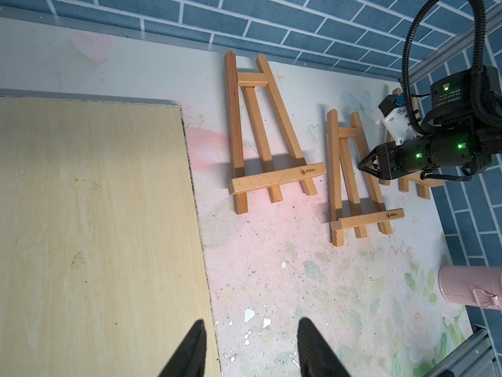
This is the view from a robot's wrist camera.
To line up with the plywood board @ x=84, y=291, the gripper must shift left.
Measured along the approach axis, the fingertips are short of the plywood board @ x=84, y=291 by 0.121 meters.
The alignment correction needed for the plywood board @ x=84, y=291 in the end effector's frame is 0.205 meters to the left and 0.118 meters down.
